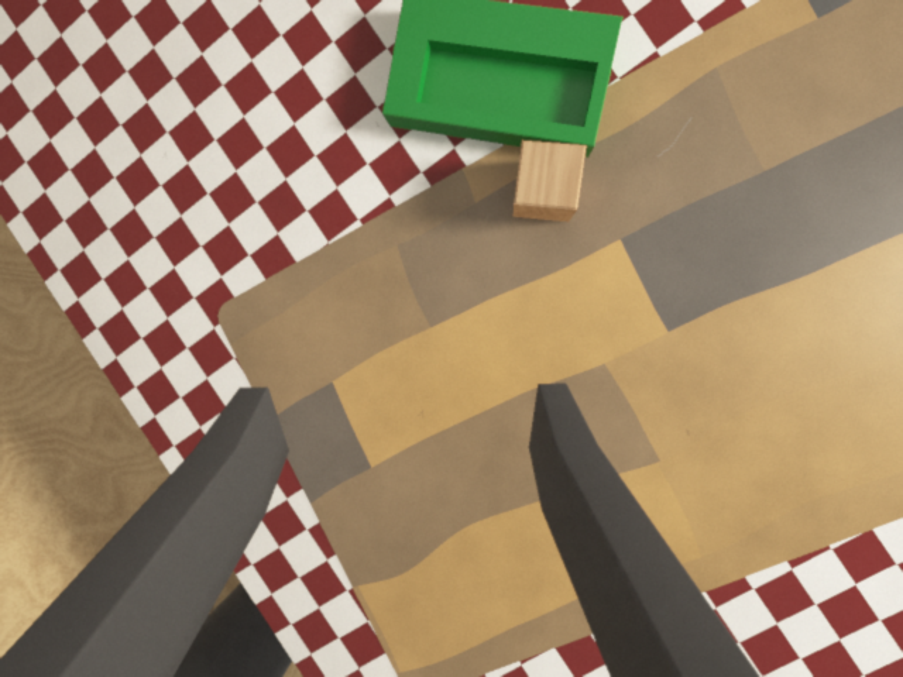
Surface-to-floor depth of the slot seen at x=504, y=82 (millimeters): 8 mm
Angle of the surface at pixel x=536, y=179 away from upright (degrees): 90°
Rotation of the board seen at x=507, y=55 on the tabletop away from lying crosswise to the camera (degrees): 11°
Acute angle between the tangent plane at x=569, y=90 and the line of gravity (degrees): 90°
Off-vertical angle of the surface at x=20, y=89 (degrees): 90°
